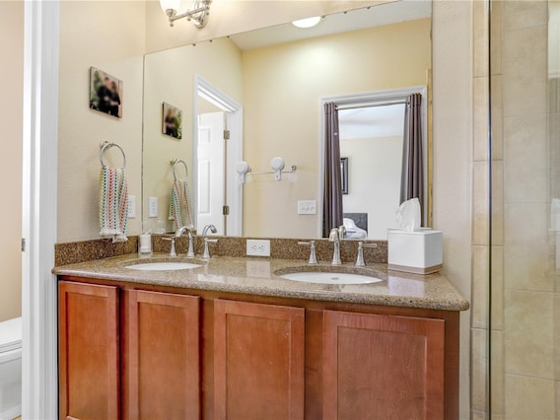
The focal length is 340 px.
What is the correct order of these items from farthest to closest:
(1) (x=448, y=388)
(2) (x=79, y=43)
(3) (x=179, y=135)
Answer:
(3) (x=179, y=135), (2) (x=79, y=43), (1) (x=448, y=388)

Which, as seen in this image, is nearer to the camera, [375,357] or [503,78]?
[375,357]

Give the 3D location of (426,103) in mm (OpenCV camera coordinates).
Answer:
(624, -458, 1462)

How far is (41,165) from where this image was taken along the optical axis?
1356 millimetres

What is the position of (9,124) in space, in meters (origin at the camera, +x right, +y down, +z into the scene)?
(-1.84, -0.58, 2.20)

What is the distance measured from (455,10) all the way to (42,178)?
6.00 ft

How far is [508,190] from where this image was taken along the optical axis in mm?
1246

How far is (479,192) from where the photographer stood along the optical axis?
132 centimetres

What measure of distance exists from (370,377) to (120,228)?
1337 mm

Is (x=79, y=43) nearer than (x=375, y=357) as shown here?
No

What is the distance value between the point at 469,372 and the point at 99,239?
1719mm

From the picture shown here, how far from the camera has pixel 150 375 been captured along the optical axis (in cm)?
120

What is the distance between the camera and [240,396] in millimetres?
1064

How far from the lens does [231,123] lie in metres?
1.83

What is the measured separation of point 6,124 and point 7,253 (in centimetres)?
88

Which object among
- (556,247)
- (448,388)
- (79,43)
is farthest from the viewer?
(79,43)

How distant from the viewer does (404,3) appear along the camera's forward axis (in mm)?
1488

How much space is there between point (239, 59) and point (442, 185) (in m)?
1.20

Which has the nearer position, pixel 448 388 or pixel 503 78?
pixel 448 388

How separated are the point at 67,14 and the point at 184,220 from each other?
3.67 ft

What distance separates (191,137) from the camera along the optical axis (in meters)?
1.92

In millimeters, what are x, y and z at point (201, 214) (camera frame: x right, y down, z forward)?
(-445, 25, 1877)

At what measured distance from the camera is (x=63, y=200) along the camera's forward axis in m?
1.46
